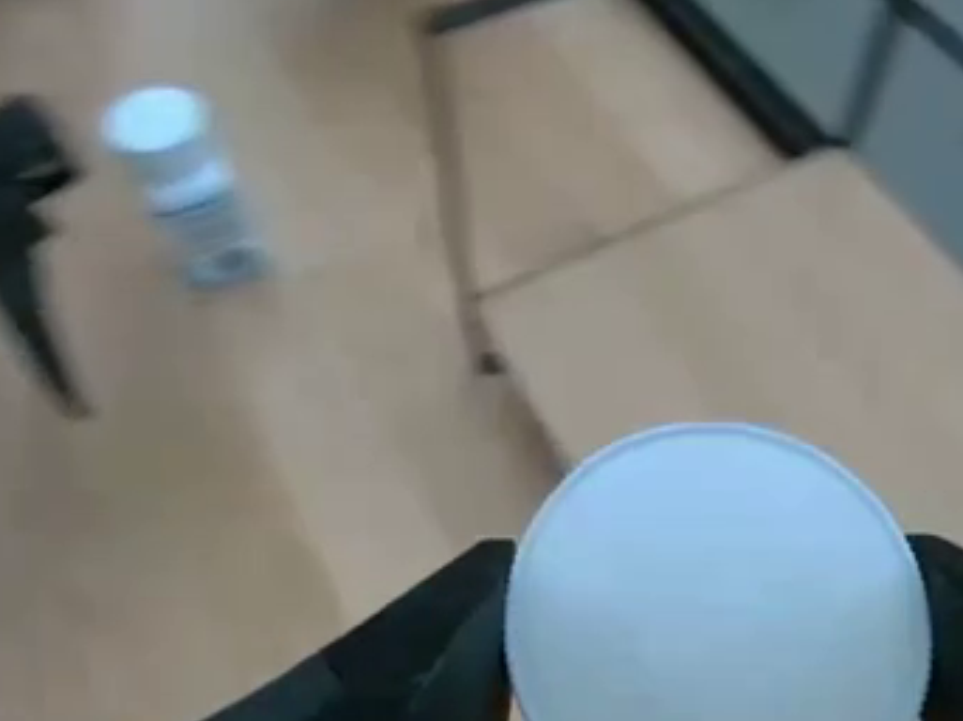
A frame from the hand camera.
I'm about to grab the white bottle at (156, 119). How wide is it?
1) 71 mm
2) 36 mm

2)

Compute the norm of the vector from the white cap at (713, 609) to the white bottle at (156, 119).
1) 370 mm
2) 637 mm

1)

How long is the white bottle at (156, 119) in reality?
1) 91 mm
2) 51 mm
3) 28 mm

1)

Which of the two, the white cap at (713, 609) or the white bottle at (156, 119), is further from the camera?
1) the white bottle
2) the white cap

1)

